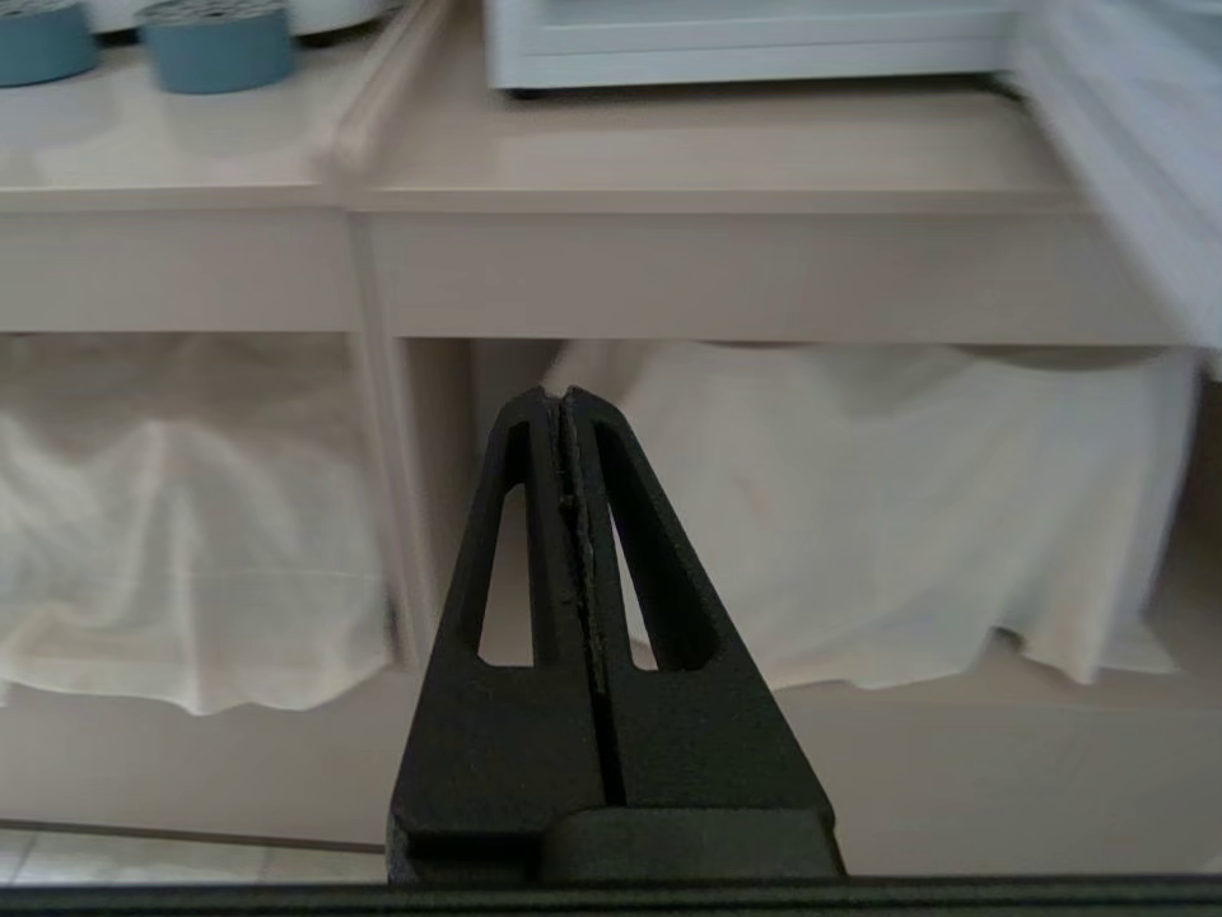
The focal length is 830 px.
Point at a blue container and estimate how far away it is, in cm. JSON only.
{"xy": [215, 40], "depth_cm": 61.8}
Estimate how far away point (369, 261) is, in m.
0.521
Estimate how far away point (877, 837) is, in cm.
94.4
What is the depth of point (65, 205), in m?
0.503
